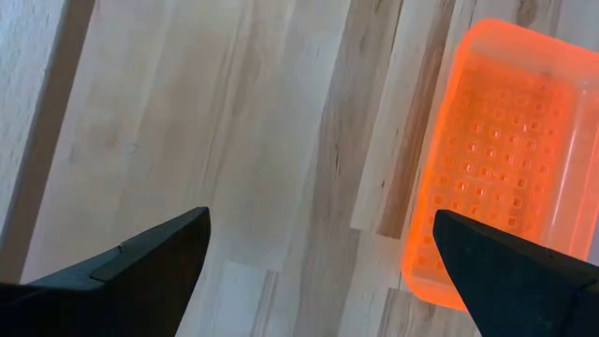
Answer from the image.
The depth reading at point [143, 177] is 9 inches.
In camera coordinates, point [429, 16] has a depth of 10 inches.
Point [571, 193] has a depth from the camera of 10 inches.
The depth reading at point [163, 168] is 9 inches.
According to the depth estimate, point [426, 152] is 10 inches from the camera.
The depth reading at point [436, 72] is 10 inches.
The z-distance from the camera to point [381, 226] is 10 inches.
